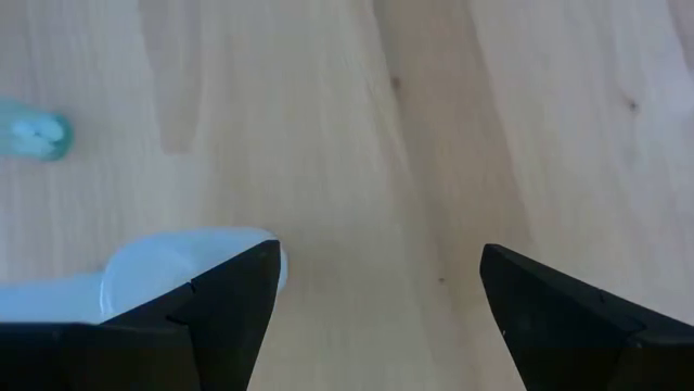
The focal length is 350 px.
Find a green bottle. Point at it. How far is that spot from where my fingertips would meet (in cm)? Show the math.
Where the fingertips would meet: at (383, 260), depth ≈ 11.0 cm
Green bottle: at (35, 133), depth ≈ 14.8 cm
Ahead = object depth − fingertip depth = 14.8 − 11.0 = 3.8 cm
Right of the fingertips ≈ -14.4 cm
Down from the fingertips ≈ -4.7 cm
Total distance = √(ahead² + right² + down²) = √(3.8² + (-14.4)² + (-4.7)²) = 15.6 cm
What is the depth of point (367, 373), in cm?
13.9
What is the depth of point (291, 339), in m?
0.142
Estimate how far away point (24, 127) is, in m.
0.144
